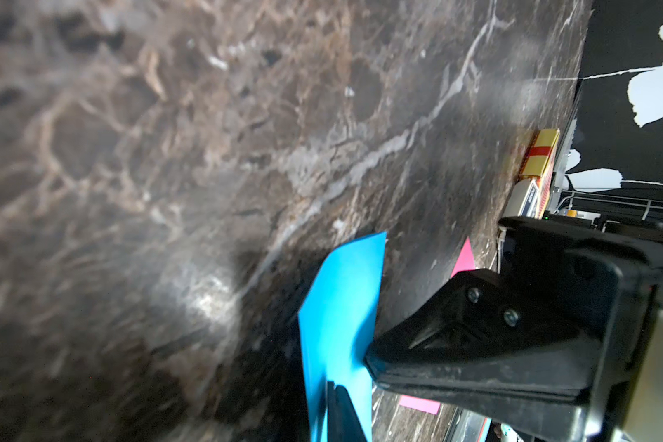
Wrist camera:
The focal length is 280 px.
| lateral correction for the blue paper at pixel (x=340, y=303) (centimeters; count right as positive) | 0.8 |
| the blue paper z-depth (centimeters) | 9.6 |
